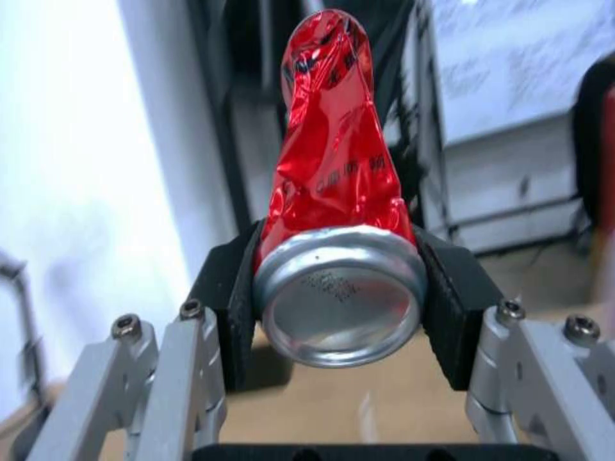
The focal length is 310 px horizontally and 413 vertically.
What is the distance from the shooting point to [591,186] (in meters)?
0.225
